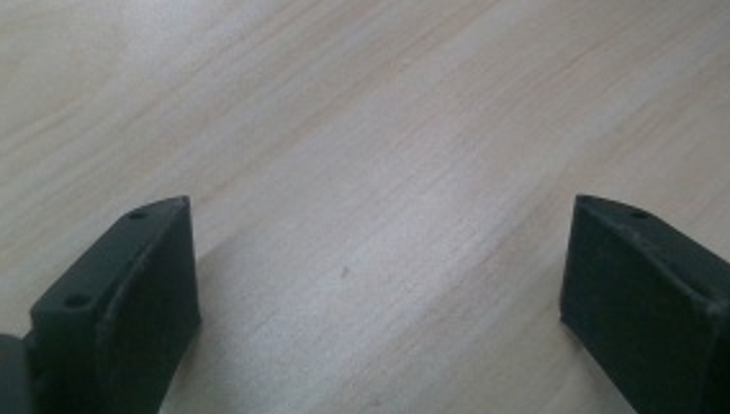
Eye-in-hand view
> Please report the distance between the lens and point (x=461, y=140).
Approximately 13.4 cm.
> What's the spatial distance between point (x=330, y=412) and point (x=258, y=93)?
About 7.6 cm apart.
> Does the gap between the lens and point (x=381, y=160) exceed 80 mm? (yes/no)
Yes
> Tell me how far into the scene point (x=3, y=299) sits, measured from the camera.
Looks like 10.9 cm.
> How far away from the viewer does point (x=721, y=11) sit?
Looks like 15.9 cm.
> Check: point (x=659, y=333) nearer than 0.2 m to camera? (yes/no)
Yes
